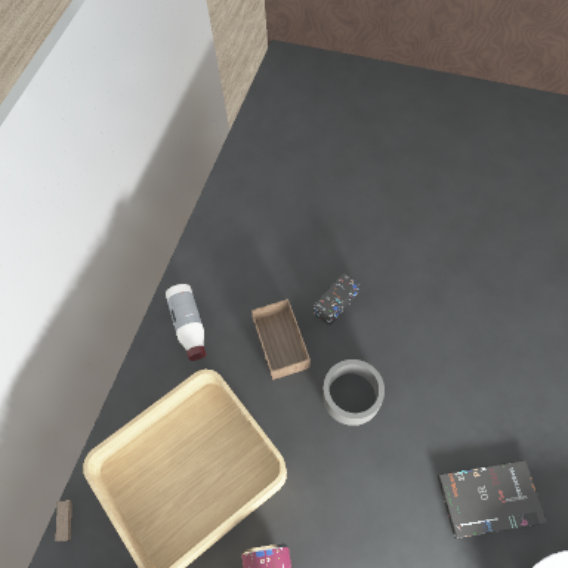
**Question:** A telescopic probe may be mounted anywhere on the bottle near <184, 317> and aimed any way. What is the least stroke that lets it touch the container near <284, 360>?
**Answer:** ~3.4 in

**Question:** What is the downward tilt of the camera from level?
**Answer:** ~64°

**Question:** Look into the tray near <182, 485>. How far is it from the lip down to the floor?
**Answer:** ~2.2 in

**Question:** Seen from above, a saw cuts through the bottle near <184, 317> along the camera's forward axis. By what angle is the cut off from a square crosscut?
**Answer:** ~71°

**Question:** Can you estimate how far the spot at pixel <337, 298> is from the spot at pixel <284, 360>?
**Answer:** ~5.4 in

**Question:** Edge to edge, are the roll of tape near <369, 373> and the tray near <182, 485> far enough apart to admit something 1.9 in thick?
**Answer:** Yes

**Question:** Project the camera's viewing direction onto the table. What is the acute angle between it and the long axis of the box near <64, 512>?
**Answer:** ~3°

